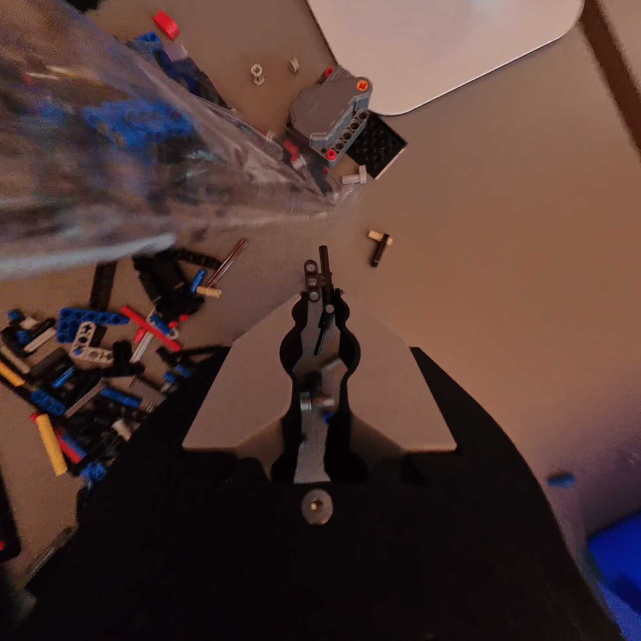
**Along the viewing direction, how far away is the surface at (63, 309)? No need to be exact.**
17 cm

**Is the surface at (51, 510) located more distant from the camera compared to the surface at (200, 149)?**
yes

**Say whether the surface at (279, 416) sits closer to the lens than the surface at (499, 282) does.**
yes

**How far is the surface at (313, 169) to the surface at (63, 309)? No need to be exact.**
19 cm

**What depth does the camera see the surface at (546, 369) at? No need to be exact.**
18 cm

**The surface at (313, 169) is how far from the camera? No need to be exact.**
18 cm

**Estimate the real-world distance between the surface at (499, 282) and the surface at (279, 416). No need to be exact.**
18 cm

